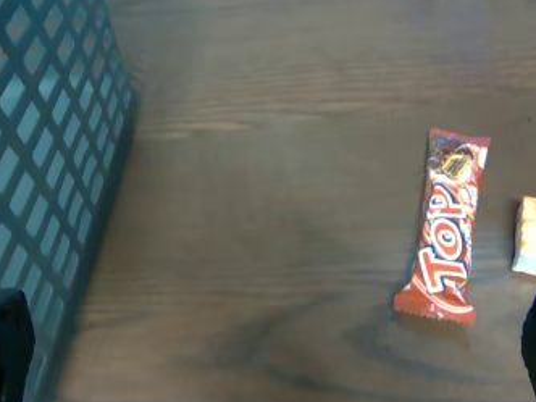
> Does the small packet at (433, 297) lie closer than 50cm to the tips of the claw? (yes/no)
Yes.
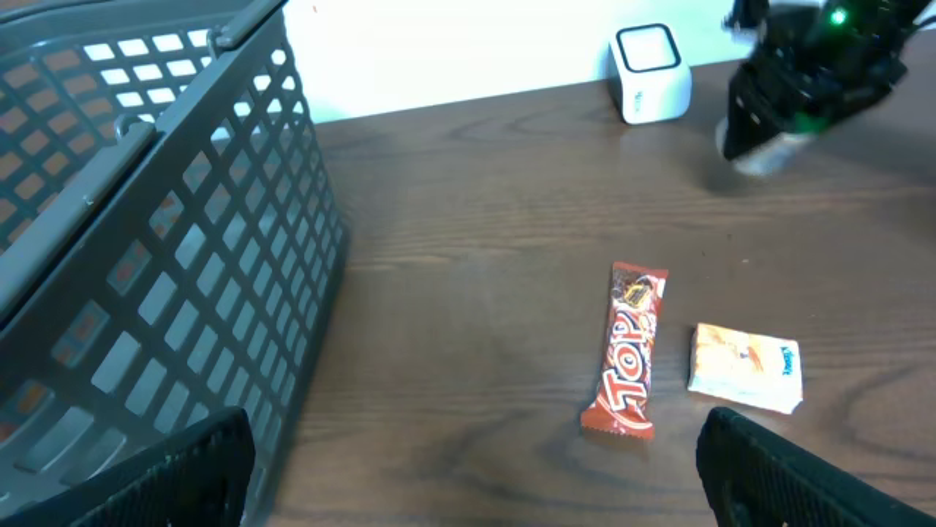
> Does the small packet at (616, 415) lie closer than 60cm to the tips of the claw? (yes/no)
Yes.
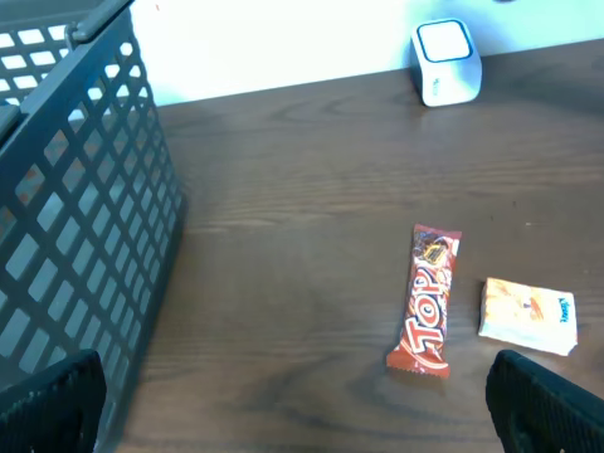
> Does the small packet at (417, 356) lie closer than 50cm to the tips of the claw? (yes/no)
Yes.
